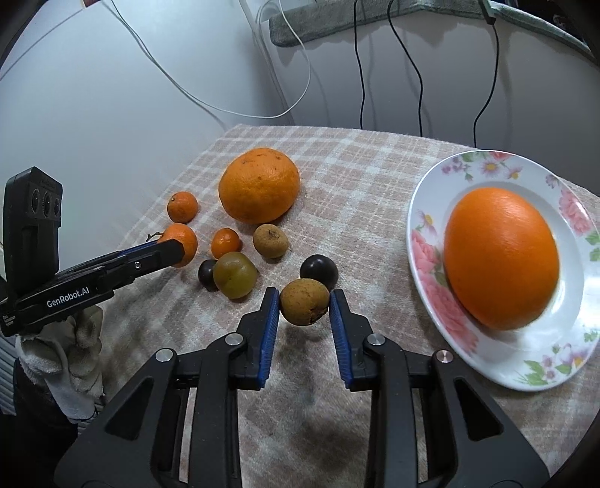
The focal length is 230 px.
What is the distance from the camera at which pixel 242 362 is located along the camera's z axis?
0.069 meters

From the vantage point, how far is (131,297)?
20.1cm

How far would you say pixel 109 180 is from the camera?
25.4 centimetres

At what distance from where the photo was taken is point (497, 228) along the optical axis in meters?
0.072

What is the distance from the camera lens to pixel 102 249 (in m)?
0.268

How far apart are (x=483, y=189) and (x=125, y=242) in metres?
0.408

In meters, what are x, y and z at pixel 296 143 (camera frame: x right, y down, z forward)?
(-0.008, -0.122, 0.285)

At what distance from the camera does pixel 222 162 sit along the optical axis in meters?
0.322

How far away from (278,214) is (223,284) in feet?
0.246

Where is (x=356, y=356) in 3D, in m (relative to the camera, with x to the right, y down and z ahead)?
(0.019, 0.042, 0.072)

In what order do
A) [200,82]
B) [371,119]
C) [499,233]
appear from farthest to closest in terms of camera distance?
[371,119] > [200,82] > [499,233]

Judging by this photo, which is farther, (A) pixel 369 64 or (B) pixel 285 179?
(A) pixel 369 64

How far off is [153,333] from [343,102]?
50.7 centimetres

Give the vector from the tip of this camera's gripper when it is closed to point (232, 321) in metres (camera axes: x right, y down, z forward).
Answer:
(-0.051, 0.025, 0.025)

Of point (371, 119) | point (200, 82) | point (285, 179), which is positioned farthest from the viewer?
point (371, 119)

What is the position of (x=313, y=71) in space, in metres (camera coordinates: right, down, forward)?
(0.024, -0.348, 0.394)

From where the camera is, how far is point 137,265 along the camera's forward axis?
12.4 cm

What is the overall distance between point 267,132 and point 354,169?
7.26 inches

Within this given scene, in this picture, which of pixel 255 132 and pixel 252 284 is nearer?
pixel 252 284

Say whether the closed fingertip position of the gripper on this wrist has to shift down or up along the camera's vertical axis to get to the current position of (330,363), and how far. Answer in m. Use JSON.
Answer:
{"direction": "down", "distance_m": 0.037}

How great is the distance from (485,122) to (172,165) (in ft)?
1.835

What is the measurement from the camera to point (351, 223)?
180 millimetres

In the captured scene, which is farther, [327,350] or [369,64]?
[369,64]

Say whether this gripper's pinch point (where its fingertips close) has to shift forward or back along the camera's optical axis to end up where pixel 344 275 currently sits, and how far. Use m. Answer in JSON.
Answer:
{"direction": "forward", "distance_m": 0.026}

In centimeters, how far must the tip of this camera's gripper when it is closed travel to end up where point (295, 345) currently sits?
3.2

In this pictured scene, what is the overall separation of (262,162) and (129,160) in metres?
0.263

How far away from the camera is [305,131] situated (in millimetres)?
299
